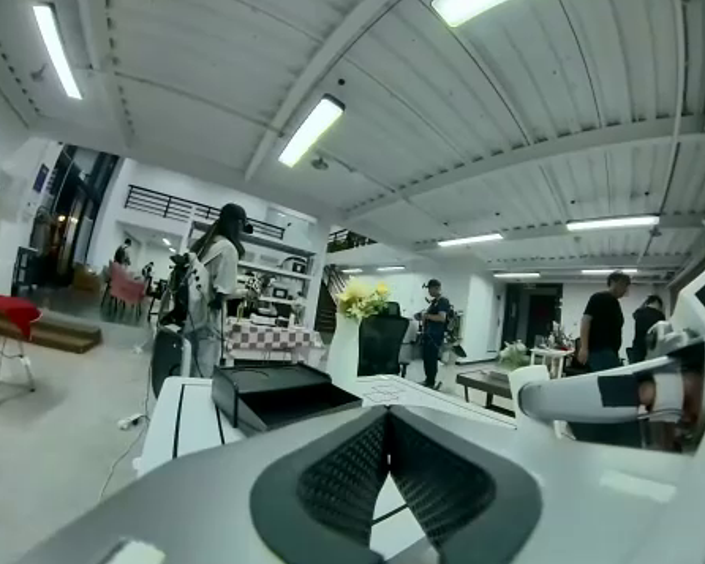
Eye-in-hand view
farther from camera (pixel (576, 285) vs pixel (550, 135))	pixel (576, 285)
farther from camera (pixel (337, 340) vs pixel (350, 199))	pixel (350, 199)
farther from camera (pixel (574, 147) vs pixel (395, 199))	pixel (395, 199)
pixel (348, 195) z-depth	3.94 m
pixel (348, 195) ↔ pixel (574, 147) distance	3.23 m
